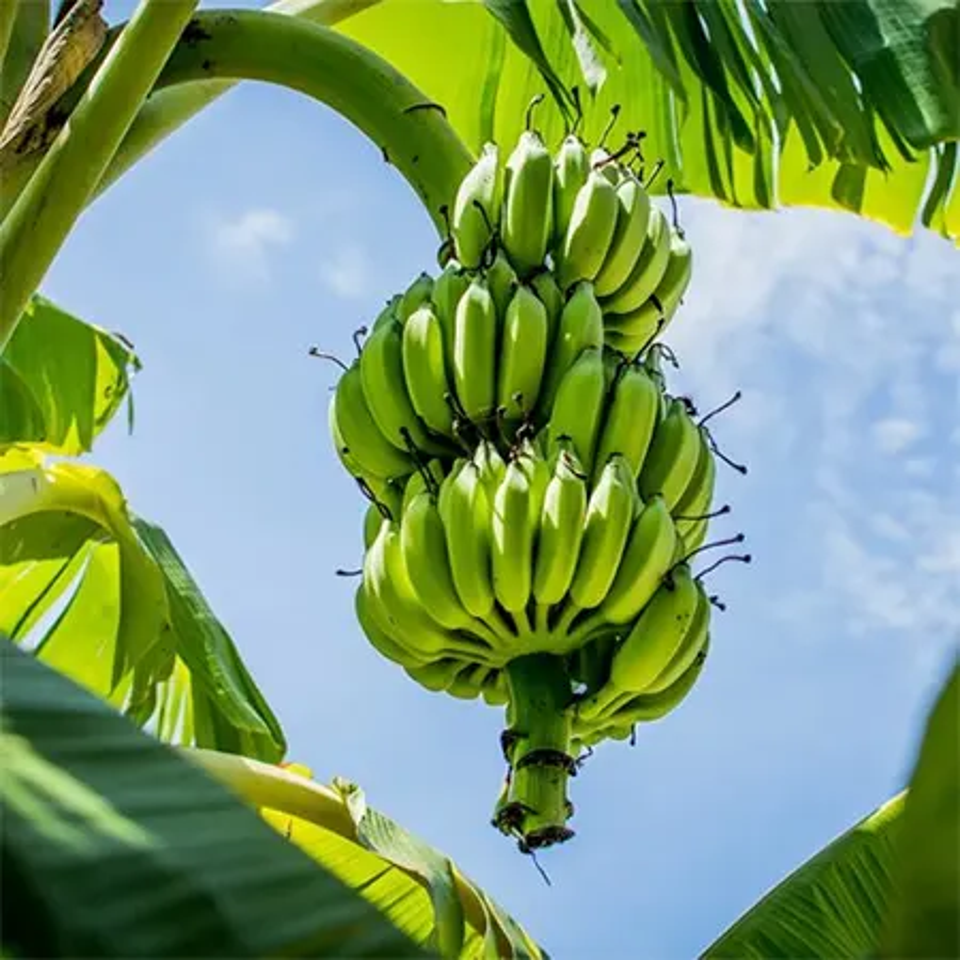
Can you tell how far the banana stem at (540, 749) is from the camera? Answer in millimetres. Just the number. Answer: 1799
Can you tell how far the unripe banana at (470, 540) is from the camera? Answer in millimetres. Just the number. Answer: 1824
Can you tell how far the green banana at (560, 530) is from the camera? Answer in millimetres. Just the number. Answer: 1805
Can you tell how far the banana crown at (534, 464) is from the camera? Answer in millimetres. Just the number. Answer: 1833
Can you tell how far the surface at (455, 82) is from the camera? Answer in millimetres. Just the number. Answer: 2740
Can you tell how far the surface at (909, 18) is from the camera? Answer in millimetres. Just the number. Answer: 2055
